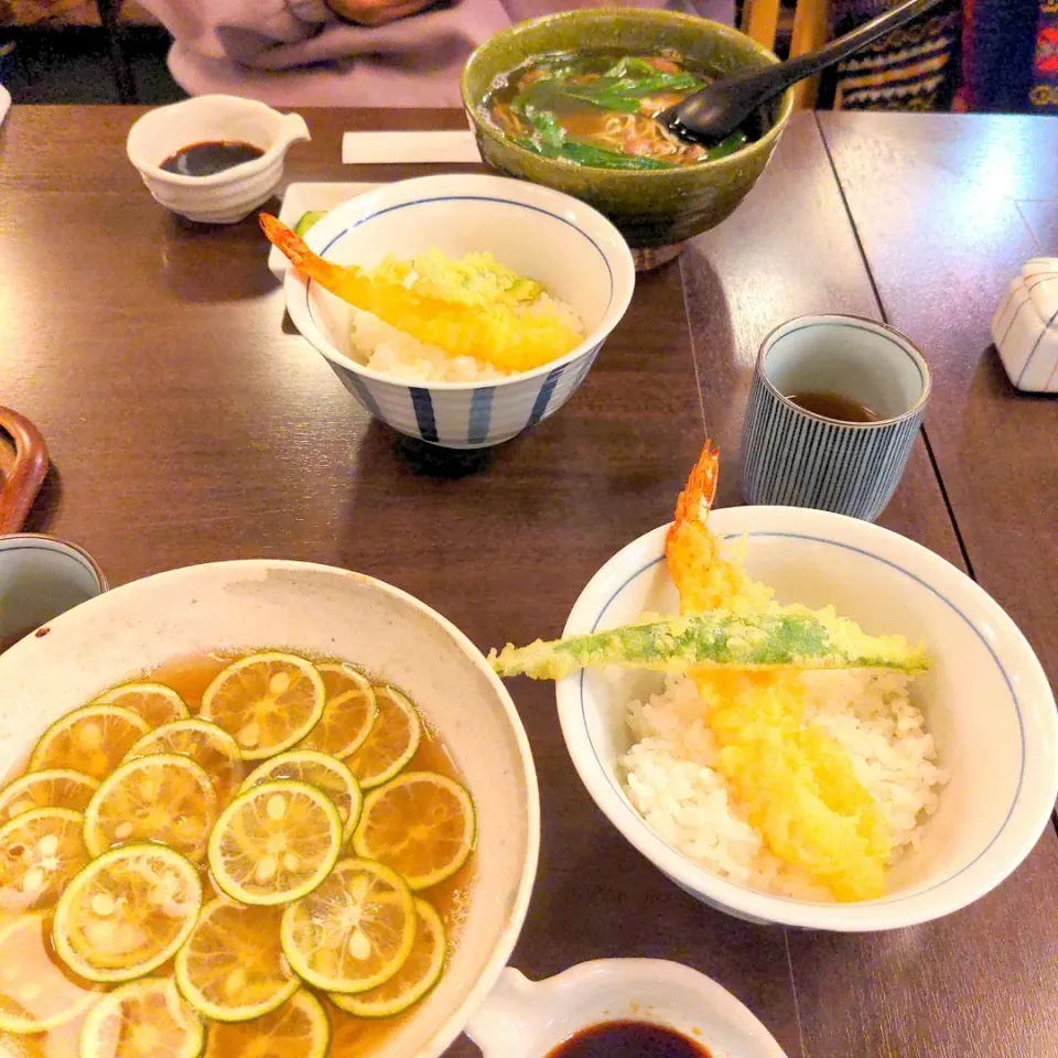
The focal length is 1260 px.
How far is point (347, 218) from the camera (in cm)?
52.0
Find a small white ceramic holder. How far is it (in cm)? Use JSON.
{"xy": [207, 128], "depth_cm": 63.0}
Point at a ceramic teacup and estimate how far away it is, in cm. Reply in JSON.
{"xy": [822, 434], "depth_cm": 44.8}
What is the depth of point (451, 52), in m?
0.74
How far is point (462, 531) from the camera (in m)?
0.50
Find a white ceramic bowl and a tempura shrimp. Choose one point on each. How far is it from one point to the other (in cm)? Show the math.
White ceramic bowl: at (457, 231), depth: about 54.5 cm
Tempura shrimp: at (434, 312), depth: about 49.8 cm
Offset across the image: about 4.3 cm
Depth offset = 54.5 - 49.8 = 4.7 cm
Total distance = sqrt(offset across the image^2 + depth offset^2) = sqrt(4.3^2 + 4.7^2) = 6.4 cm
